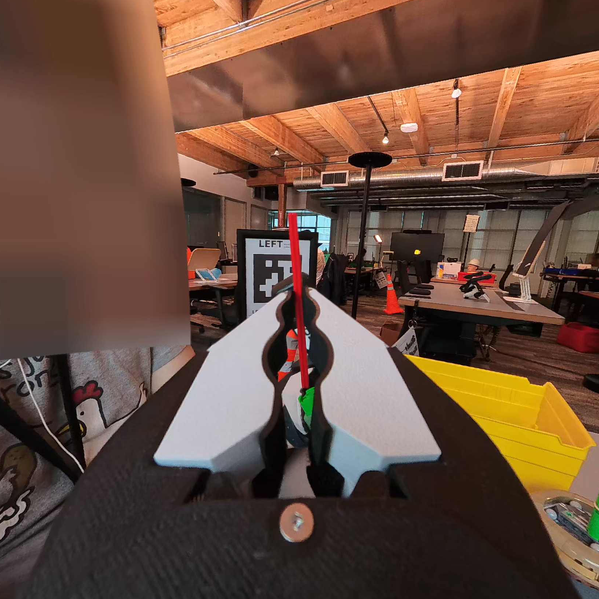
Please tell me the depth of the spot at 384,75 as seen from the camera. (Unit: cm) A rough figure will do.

302 centimeters

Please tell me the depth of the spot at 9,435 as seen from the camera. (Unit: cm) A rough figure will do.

26 centimeters

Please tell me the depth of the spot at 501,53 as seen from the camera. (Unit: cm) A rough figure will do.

257 centimeters

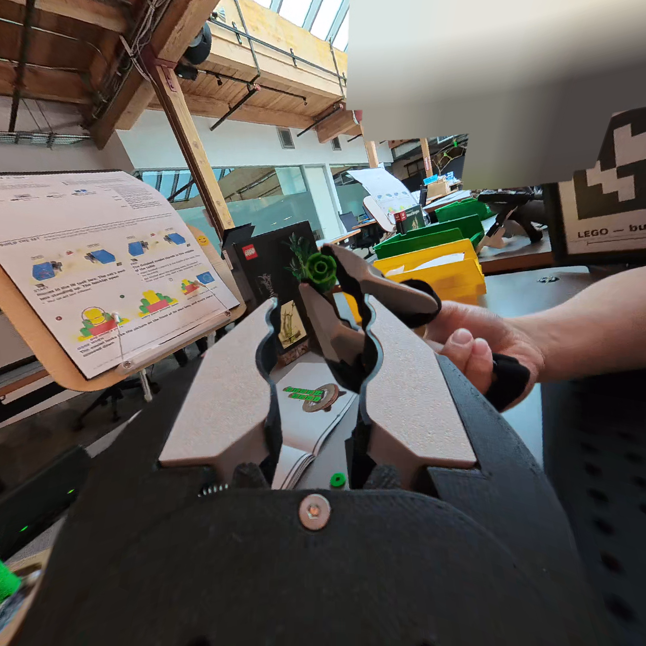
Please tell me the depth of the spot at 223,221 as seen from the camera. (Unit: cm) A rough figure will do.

319 centimeters

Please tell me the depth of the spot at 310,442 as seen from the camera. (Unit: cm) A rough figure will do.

34 centimeters

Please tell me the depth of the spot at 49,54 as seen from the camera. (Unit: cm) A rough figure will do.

287 centimeters

